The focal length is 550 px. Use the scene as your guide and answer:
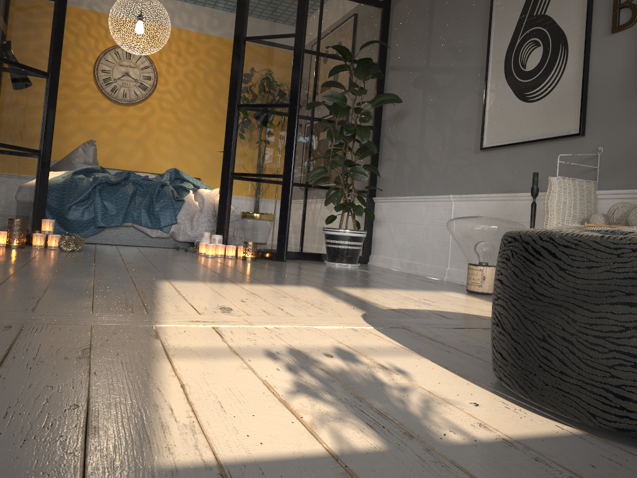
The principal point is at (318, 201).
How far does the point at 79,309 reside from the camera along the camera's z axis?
5.39 ft

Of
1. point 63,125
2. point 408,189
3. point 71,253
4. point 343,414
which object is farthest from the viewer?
point 63,125

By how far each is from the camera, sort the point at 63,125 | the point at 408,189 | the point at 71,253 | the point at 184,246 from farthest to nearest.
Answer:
the point at 63,125
the point at 184,246
the point at 408,189
the point at 71,253

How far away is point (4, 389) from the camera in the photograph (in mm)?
907

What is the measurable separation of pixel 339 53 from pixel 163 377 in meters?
3.68

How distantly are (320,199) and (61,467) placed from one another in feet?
13.6

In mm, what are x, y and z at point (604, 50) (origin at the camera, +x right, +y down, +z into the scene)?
(1454, -768, 2794)

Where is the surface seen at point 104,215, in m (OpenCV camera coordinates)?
(-1.72, 0.12, 4.44)

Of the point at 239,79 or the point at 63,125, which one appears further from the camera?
the point at 63,125

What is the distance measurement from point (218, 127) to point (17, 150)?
3508 millimetres

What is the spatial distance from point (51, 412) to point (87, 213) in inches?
153

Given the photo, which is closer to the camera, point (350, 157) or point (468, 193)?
point (468, 193)

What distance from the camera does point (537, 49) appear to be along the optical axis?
3.21m

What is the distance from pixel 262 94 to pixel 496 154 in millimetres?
1887

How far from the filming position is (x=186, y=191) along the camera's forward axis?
4.93m

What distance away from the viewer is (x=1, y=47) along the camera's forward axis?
3.58 meters

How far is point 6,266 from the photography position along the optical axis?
2532mm

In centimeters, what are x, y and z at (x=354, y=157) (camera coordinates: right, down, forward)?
(32, -39, 489)

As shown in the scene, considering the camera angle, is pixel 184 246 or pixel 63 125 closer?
pixel 184 246

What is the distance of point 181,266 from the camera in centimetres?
328

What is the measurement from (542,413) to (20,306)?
4.69ft

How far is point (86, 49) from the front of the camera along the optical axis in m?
6.53

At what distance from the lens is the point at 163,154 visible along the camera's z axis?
22.5ft
